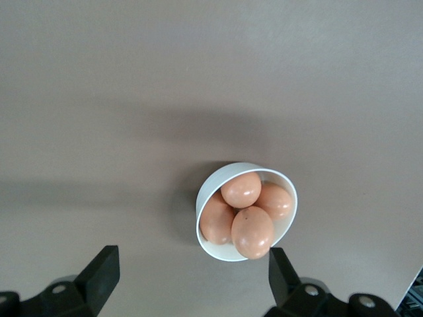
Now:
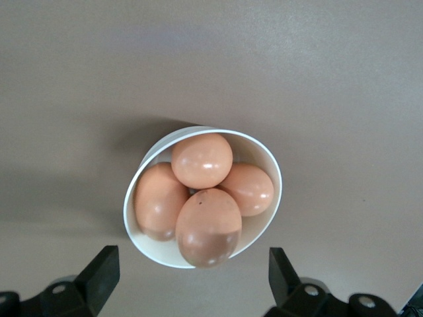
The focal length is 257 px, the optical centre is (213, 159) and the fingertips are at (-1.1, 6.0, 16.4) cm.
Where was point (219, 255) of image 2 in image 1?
[262, 250]
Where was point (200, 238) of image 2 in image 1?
[249, 241]
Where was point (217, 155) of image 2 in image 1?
[252, 185]
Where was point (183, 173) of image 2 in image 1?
[231, 199]
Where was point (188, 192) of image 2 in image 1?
[234, 210]
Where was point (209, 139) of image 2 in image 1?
[246, 176]
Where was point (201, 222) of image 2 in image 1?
[249, 230]
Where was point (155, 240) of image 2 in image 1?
[215, 244]
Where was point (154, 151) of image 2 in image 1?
[212, 189]
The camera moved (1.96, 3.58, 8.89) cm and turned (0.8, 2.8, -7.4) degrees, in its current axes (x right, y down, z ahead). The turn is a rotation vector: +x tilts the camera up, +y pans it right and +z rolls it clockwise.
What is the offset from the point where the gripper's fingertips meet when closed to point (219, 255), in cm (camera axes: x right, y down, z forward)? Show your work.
Same point in image 1: (262, 250)
Lens distortion: small
Without the rotation = (262, 250) rotated by (-0.8, -2.8, 7.4) degrees = (237, 258)
Disparity in x = 237 - 219 = 18 px
Pixels from centre = 237 - 213 = 24 px
Depth = (focal length · move right - pixels from centre · move ahead) / disparity = (257 · 1.96 - 24 · 8.89) / 18 = (503.72 - 213.36) / 18 = 290.36 / 18 = 16.1 cm
Right of the camera = (x - centre x) · depth / focal length = (219 - 213) · 16.1 / 257 = 0.4 cm
Down from the camera = (y - centre y) · depth / focal length = (255 - 159) · 16.1 / 257 = 6.0 cm
From the fingertips = (right, down, depth) - fingertips = (0.4, 6.0, 16.1) - (-1.1, 6.0, 16.4) = (1.5, 0.0, -0.3) cm
Between the fingers? yes
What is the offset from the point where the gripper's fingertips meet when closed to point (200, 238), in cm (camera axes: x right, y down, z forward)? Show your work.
Same point in image 1: (249, 241)
Lens distortion: small
Without the rotation = (249, 241) rotated by (-0.8, -2.8, 7.4) degrees = (225, 248)
Disparity in x = 225 - 200 = 25 px
Pixels from centre = 225 - 213 = 12 px
Depth = (focal length · move right - pixels from centre · move ahead) / disparity = (257 · 1.96 - 12 · 8.89) / 25 = (503.72 - 106.68) / 25 = 397.04 / 25 = 15.9 cm
Right of the camera = (x - centre x) · depth / focal length = (200 - 213) · 15.9 / 257 = -0.8 cm
Down from the camera = (y - centre y) · depth / focal length = (238 - 159) · 15.9 / 257 = 4.9 cm
From the fingertips = (right, down, depth) - fingertips = (-0.8, 4.9, 15.9) - (-1.1, 6.0, 16.4) = (0.3, -1.1, -0.5) cm
Between the fingers? maybe
